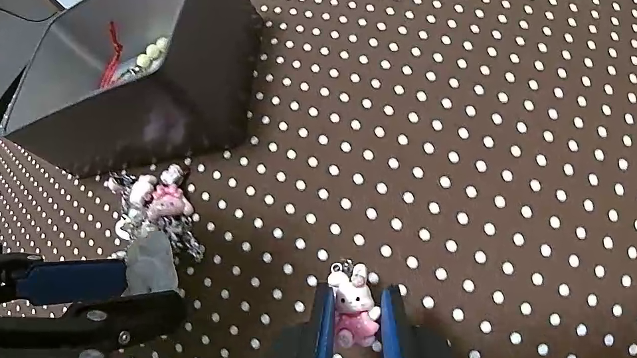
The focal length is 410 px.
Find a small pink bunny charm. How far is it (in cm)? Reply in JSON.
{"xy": [357, 315], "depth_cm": 13.8}
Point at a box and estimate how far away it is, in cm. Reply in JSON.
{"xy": [191, 105], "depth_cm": 17.6}
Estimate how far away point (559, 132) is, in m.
0.174
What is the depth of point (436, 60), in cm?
21.0
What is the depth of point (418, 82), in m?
0.205
